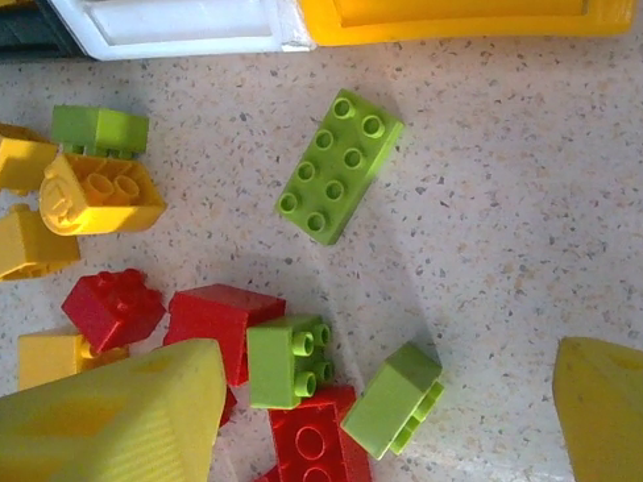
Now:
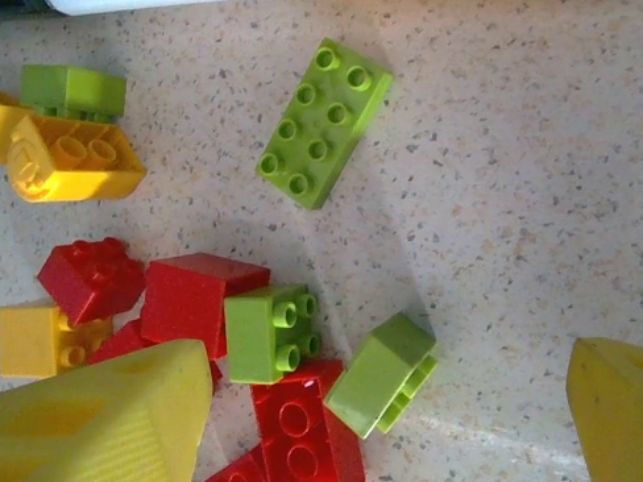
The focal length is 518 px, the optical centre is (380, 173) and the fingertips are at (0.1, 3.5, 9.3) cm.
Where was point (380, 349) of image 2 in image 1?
[392, 375]
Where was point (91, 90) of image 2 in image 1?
[118, 130]
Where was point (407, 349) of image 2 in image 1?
[417, 375]
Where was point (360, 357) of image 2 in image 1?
[375, 383]
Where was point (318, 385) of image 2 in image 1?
[334, 410]
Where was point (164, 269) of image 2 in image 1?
[188, 300]
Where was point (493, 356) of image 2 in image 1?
[495, 382]
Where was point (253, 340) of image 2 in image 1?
[274, 367]
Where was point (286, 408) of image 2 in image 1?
[303, 432]
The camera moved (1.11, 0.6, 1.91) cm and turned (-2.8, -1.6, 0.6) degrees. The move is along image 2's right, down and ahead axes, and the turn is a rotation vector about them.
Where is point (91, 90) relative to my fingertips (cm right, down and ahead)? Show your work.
Same point in image 1: (118, 130)
Lens distortion: small
Corrected for the turn = (118, 130) rotated by (2.8, 1.6, -0.6) degrees = (134, 108)
Shift in x = 134 - 91 = 43 px
Pixels from centre = 134 - 380 = -246 px
Depth = (focal length · move right - pixels from centre · move ahead) / shift = (518 · 1.11 - (-246) · 1.91) / 43 = (574.98 - (-469.86)) / 43 = 1044.84 / 43 = 24.3 cm
Right of the camera ≈ -13.7 cm
Down from the camera ≈ -4.0 cm
Offset = (right, down, depth) - fingertips = (-13.7, -4.0, 24.3) - (0.1, 3.5, 9.3) = (-13.8, -7.5, 15.0) cm
Between the fingers? no
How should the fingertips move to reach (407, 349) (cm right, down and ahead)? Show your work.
Same point in image 1: (417, 375)
Lens distortion: small
Corrected for the turn = (417, 375) rotated by (2.8, 1.6, -0.6) degrees = (433, 346)
Shift in x = 433 - 407 = 26 px
Pixels from centre = 433 - 380 = 53 px
Depth = (focal length · move right - pixels from centre · move ahead) / shift = (518 · 1.11 - 53 · 1.91) / 26 = (574.98 - 101.23) / 26 = 473.75 / 26 = 18.2 cm
Right of the camera = (x - centre x) · depth / focal length = (407 - 380) · 18.2 / 518 = 0.9 cm
Down from the camera = (y - centre y) · depth / focal length = (349 - 173) · 18.2 / 518 = 6.2 cm
Offset = (right, down, depth) - fingertips = (0.9, 6.2, 18.2) - (0.1, 3.5, 9.3) = (0.8, 2.7, 8.9) cm
Between the fingers? no
